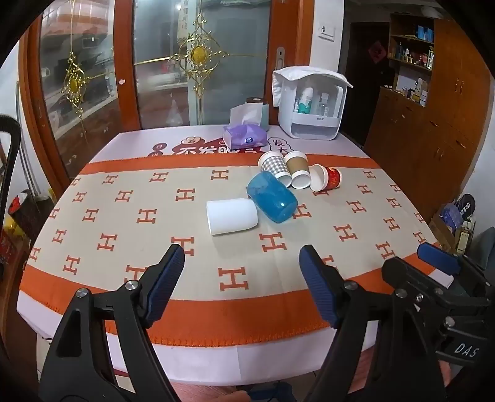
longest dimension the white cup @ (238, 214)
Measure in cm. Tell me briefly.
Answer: End to end, the white cup @ (238, 214) spans about 9.3 centimeters.
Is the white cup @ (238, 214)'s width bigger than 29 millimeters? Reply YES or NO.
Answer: YES.
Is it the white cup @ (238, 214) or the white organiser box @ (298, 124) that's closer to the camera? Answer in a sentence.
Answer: Comparing how far the white cup @ (238, 214) and the white organiser box @ (298, 124) are from the camera, the nearer is the white cup.
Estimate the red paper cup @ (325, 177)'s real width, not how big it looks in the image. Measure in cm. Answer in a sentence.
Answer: From the image, the width of the red paper cup @ (325, 177) is estimated at 6.1 centimeters.
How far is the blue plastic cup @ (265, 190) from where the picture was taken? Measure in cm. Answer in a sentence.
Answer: From the viewpoint of this photo, the blue plastic cup @ (265, 190) is 39.9 centimeters away.
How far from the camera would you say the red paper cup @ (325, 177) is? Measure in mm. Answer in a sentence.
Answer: The red paper cup @ (325, 177) lies at roughly 448 millimeters from the camera.
